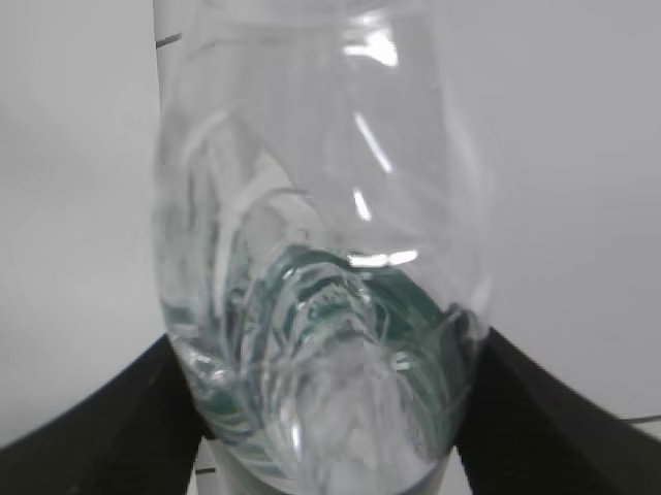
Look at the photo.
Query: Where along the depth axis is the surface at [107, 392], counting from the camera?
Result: Around 0.084 meters
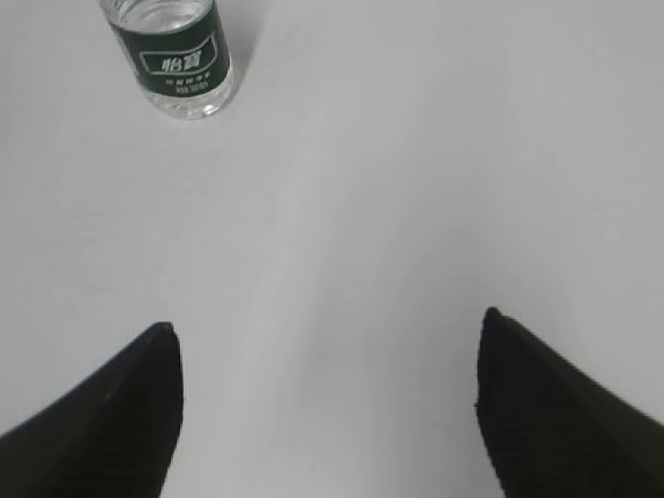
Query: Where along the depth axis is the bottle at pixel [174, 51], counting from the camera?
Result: Around 0.311 meters
